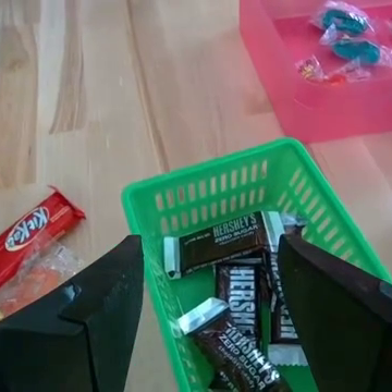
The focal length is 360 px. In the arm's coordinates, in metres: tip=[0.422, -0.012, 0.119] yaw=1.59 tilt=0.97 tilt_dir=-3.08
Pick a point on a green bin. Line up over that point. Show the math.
Green bin: pixel (168, 207)
Going straight down, the gripper lands at: (216, 333)
Error right in the image ~ -0.027 m
Error up in the image ~ 0.073 m
Image right, in the arm's axes = (cos(yaw), sin(yaw)) = (cos(1.59), sin(1.59)) = (-0.019, 1.000)
Image up, in the arm's axes = (-sin(yaw), cos(yaw)) = (-1.000, -0.019)
Move = error right * image right + error up * image up = -0.027 * (-0.019, 1.000) + 0.073 * (-1.000, -0.019) = (-0.072, -0.028) m
Target = tip + move = (0.422, -0.012) + (-0.072, -0.028) = (0.350, -0.040) m
Distance to move = sqrt((-0.072)**2 + (-0.028)**2) = 0.077 m
Already lined up (within 0.02 m)? 0.077 >= 0.02, so no
